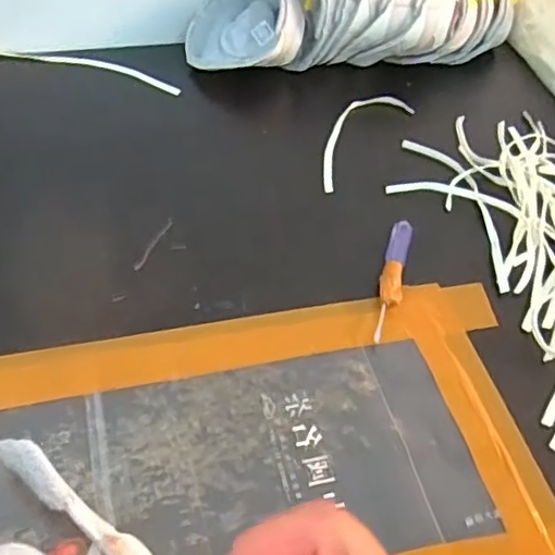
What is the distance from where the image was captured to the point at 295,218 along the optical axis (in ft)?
1.777

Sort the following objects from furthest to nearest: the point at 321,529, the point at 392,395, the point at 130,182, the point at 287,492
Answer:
the point at 130,182, the point at 392,395, the point at 287,492, the point at 321,529

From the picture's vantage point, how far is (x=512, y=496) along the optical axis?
0.407m

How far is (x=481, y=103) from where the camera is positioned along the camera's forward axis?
0.694 m

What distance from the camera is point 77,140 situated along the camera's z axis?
598 millimetres

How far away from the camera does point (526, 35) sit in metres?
0.759

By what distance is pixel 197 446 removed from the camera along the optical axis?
1.342 ft

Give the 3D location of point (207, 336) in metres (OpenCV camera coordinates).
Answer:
(-0.051, 0.042, 0.464)

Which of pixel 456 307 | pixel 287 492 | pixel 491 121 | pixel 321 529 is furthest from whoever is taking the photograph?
pixel 491 121

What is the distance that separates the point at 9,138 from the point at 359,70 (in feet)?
1.243

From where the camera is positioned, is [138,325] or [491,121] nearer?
[138,325]

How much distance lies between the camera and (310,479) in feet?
1.318

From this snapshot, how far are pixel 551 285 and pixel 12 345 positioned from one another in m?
0.415

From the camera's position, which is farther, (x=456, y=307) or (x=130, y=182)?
(x=130, y=182)

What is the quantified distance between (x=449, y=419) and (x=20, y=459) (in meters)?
0.287

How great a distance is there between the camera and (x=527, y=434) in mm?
440

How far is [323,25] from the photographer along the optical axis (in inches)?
25.83

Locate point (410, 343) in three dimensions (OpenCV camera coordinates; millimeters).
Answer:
(97, 48, 472)

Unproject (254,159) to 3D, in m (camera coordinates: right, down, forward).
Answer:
(-0.022, -0.108, 0.587)

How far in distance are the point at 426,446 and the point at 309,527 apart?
21.0 cm

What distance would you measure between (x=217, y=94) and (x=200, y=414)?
0.378m

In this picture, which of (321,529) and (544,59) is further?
(544,59)

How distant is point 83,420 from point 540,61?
634 millimetres
